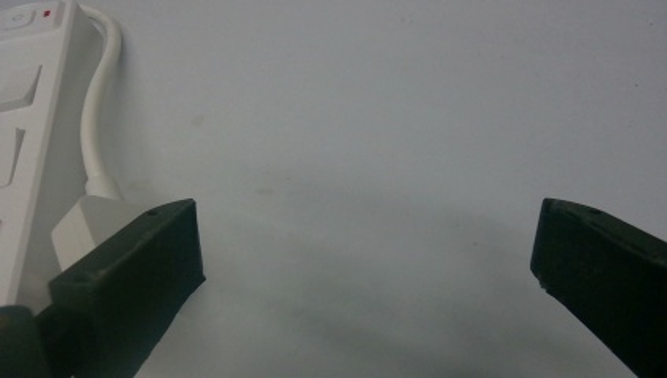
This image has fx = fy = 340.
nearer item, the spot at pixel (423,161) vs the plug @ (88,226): The plug @ (88,226).
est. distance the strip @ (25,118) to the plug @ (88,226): 8.3 cm.
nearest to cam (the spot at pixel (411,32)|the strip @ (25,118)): The strip @ (25,118).
